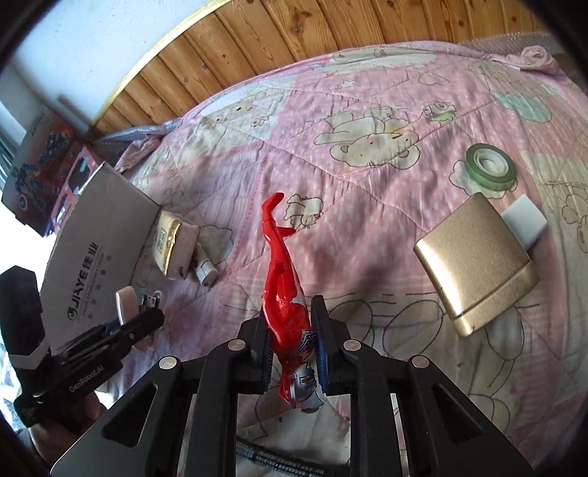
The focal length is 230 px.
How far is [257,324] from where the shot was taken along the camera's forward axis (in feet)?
0.301

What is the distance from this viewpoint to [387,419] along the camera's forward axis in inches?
1.64

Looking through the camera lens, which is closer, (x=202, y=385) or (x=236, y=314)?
(x=202, y=385)

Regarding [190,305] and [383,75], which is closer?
[190,305]

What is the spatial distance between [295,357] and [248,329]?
0.024m

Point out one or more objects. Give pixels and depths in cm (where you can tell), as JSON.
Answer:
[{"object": "green tape roll", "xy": [491, 165]}, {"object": "gold box", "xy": [477, 260], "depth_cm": 7.1}, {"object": "white block", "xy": [525, 219]}]

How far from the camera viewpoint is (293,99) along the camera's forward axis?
29.5cm

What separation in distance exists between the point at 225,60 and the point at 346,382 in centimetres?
54.9

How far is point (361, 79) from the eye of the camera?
25.6cm

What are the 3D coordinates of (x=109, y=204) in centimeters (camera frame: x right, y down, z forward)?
(-24.1, -5.2, 22.7)

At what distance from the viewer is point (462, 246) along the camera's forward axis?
0.078 metres

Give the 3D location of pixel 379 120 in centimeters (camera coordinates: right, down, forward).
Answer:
(9.3, -12.9, 20.0)

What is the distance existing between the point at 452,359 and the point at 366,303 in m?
0.066

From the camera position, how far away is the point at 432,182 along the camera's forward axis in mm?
144

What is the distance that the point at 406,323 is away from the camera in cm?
11.3

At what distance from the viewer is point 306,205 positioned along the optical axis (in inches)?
7.27

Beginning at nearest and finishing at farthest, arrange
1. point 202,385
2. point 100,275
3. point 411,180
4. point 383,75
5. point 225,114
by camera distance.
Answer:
1. point 202,385
2. point 411,180
3. point 100,275
4. point 383,75
5. point 225,114

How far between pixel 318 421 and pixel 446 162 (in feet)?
0.690
